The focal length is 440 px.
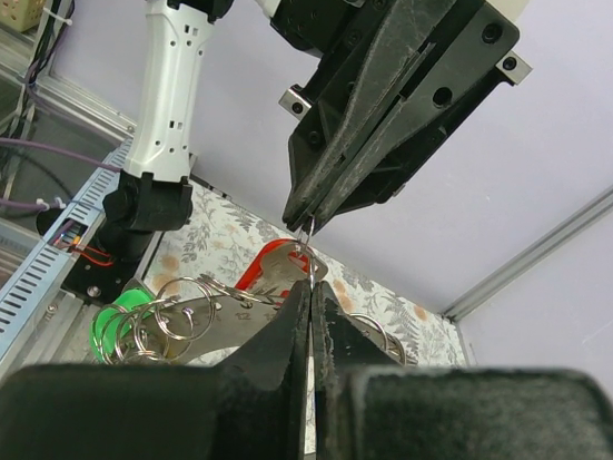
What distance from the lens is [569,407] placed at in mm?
32

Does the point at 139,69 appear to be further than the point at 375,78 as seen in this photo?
Yes

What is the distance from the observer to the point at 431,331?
3.118 feet

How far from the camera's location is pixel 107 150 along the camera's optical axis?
74.2 centimetres

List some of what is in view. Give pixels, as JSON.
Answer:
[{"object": "red-tagged key", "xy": [258, 272]}, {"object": "green tag", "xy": [122, 325]}]

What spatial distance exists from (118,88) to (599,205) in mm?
950

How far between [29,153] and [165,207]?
268mm

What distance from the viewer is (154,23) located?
461mm

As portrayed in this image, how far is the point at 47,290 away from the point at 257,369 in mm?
521

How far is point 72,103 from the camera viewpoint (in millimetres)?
744

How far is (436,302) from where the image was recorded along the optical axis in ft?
3.538

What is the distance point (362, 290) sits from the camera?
89.3 centimetres

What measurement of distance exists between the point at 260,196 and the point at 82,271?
42.3 centimetres

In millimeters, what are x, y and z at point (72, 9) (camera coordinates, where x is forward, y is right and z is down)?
(690, -368, -347)

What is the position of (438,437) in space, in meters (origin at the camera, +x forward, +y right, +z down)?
(0.031, 0.009, 0.015)

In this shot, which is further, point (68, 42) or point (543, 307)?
point (543, 307)

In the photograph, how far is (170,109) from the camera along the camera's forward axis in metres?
0.489

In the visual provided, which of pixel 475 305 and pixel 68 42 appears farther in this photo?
pixel 475 305
